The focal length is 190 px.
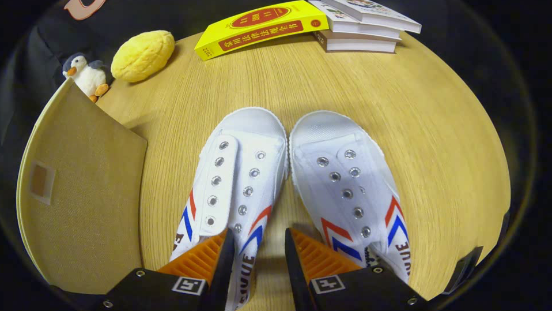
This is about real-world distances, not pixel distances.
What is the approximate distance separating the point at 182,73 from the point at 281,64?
209mm

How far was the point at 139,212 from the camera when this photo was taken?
189 mm

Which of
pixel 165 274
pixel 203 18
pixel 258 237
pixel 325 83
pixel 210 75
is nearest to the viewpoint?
pixel 165 274

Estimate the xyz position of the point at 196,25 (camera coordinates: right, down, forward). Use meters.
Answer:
(-0.257, -0.512, 0.455)

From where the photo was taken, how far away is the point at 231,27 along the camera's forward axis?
0.976ft

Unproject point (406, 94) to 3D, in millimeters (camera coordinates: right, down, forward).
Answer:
(193, -100, 214)

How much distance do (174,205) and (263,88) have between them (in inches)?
8.39

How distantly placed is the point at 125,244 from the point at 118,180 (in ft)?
0.298

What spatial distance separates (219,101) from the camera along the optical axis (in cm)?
25.8

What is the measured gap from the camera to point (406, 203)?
14.8 cm

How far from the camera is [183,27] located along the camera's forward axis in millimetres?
450

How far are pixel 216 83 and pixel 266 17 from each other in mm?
195

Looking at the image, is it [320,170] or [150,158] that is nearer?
[320,170]

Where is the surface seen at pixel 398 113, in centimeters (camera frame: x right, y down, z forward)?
(15.8, -6.0, 20.0)

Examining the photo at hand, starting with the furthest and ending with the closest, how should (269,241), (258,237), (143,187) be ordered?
(143,187) > (269,241) > (258,237)

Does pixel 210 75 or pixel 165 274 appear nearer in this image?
pixel 165 274

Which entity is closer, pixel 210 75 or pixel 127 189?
pixel 127 189

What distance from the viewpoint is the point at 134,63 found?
0.918 ft

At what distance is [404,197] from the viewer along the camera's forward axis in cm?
15.2

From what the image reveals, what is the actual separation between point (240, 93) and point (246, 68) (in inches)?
2.99

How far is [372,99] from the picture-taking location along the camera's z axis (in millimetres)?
217

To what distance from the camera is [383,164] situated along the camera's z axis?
14.2 cm

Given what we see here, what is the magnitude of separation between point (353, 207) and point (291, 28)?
339 mm
